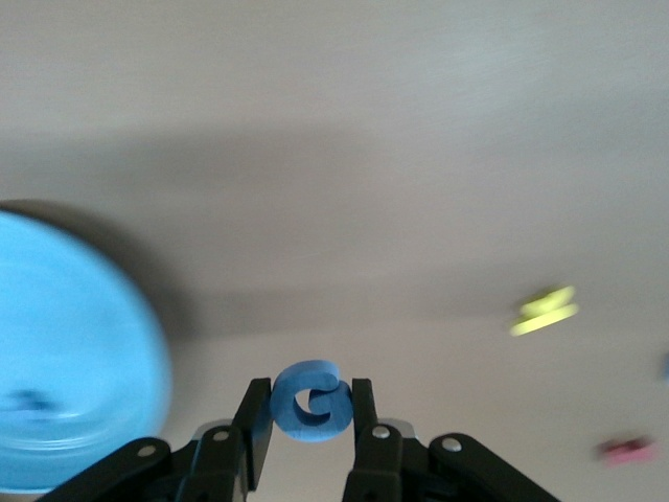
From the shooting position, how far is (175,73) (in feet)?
0.715

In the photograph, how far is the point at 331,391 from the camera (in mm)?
148

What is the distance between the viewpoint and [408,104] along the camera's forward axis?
225 millimetres

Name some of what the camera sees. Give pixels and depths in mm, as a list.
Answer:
- yellow letter [544, 311]: 258 mm

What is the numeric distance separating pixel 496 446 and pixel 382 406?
0.095 m

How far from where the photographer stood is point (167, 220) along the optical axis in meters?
0.243

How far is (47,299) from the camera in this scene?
0.253 metres

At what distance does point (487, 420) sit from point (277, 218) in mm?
211

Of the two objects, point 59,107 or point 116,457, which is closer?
point 116,457

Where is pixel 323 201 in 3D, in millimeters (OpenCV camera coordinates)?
(-8, -31, 241)

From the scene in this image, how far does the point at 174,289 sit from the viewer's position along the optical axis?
0.257 meters

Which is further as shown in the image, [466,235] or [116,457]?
[466,235]

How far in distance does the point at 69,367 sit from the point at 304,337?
158 mm

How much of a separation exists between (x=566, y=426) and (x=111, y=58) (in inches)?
15.04

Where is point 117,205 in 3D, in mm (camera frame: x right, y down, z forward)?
(-130, -28, 239)

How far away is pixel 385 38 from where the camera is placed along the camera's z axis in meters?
0.214

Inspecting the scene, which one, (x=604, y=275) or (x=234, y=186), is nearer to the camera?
(x=234, y=186)

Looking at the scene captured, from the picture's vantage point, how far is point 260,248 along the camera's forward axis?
25.0 centimetres
